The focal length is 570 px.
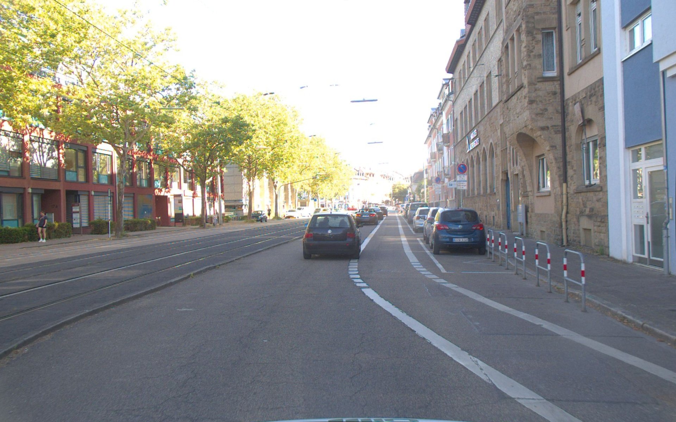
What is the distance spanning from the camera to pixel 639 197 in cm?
1341

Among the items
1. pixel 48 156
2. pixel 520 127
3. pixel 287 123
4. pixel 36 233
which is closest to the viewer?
pixel 520 127

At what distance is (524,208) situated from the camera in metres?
24.4

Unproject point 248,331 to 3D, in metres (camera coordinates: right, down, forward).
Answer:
(-1.18, 1.47, 7.10)

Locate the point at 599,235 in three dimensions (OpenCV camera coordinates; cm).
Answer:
(724, 75, 1609)

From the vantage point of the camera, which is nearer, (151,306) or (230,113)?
(151,306)

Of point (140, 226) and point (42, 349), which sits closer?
point (42, 349)

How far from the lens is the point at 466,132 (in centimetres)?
4494

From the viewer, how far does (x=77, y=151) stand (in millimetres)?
41818

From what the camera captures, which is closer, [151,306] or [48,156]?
[151,306]

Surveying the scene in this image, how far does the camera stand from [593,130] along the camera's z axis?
17009 millimetres

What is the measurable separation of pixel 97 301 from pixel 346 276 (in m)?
5.38

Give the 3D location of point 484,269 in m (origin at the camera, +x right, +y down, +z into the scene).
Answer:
(3.43, 1.44, 13.75)

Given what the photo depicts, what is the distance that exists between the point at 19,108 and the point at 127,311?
21702mm

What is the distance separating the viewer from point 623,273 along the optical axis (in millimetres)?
11823

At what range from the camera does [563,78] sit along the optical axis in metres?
18.9

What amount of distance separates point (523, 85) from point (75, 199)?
112ft

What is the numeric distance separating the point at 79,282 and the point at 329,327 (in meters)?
6.61

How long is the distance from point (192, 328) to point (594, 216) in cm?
1294

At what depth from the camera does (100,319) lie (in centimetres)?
787

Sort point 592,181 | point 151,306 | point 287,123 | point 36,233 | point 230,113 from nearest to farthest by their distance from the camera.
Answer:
point 151,306 < point 592,181 < point 36,233 < point 230,113 < point 287,123

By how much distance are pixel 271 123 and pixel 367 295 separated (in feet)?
190

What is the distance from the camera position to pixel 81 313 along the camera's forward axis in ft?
26.0
